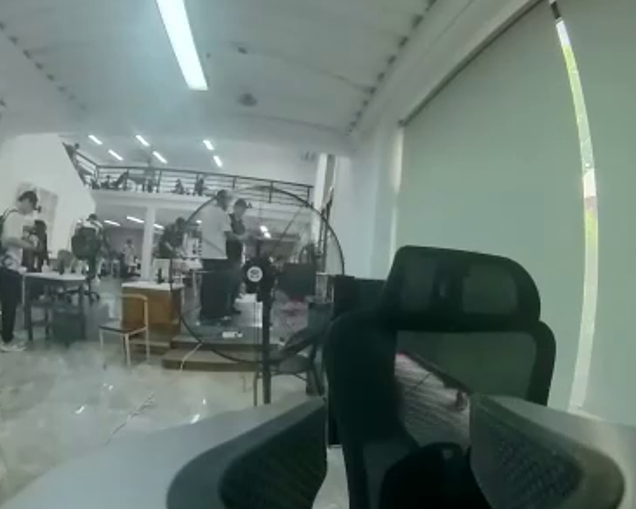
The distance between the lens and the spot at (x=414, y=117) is 2.223 m.
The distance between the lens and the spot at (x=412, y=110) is 2.155 m.
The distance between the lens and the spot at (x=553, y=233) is 0.778 m.
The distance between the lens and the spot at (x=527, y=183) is 0.928 m.
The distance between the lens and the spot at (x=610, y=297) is 0.511 m.
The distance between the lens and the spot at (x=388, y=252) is 2.373 m.
